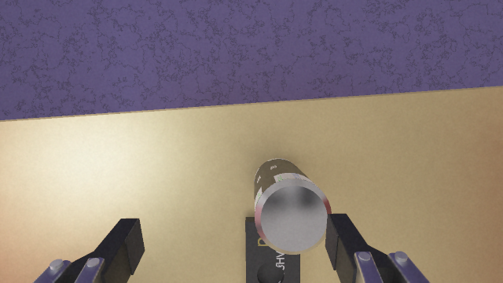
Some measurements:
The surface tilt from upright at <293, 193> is 90°.
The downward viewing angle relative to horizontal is 87°.
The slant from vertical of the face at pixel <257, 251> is 90°.
